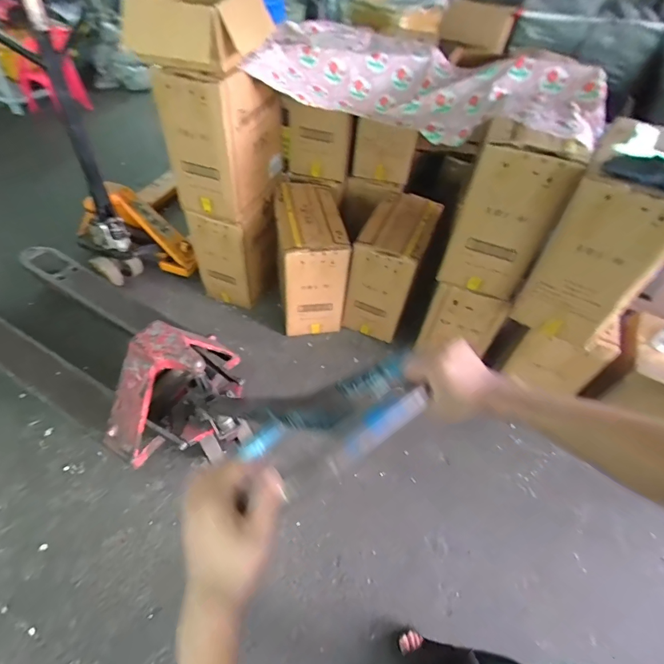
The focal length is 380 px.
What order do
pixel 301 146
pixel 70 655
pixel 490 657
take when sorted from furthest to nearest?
pixel 301 146
pixel 70 655
pixel 490 657

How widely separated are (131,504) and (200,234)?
3.594ft

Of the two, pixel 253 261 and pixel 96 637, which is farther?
pixel 253 261

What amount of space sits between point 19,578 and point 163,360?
2.667 feet

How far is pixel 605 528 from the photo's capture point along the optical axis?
1.39m

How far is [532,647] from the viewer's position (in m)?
1.16

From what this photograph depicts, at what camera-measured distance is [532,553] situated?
1394 millimetres

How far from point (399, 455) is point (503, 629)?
59.8cm

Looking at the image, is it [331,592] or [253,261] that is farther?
[253,261]

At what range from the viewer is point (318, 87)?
4.898 feet

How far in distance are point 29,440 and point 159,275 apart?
3.329 feet

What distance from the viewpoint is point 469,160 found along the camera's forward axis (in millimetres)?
2019

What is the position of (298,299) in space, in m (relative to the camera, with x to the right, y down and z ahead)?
(-0.149, -0.143, 1.688)

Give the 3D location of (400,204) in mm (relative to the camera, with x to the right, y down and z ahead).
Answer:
(299, -562, 1690)

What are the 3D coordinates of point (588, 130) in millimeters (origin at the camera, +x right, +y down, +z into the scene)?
(748, -589, 1134)

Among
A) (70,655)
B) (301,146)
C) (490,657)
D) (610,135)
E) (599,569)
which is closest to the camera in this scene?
(490,657)

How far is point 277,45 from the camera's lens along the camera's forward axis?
1.53 metres

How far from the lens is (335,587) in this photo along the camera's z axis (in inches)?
47.73

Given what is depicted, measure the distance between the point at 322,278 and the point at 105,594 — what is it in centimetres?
129.8

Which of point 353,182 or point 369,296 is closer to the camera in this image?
point 369,296

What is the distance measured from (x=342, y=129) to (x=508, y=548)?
179.0 centimetres

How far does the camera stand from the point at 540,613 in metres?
1.22

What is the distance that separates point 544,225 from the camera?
1067 mm
